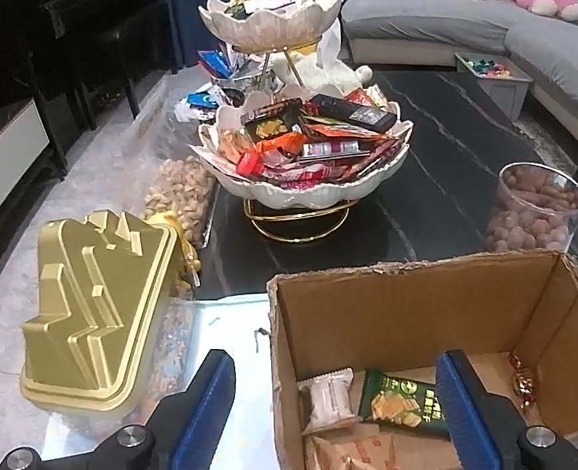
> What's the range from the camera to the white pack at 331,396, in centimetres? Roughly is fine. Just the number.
32
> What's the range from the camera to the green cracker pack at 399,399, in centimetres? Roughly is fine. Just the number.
33
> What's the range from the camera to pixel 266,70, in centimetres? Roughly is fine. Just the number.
80
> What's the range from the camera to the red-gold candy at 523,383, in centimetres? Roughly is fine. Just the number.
31
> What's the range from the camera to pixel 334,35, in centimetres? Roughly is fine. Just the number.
69
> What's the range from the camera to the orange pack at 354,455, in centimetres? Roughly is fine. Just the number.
29
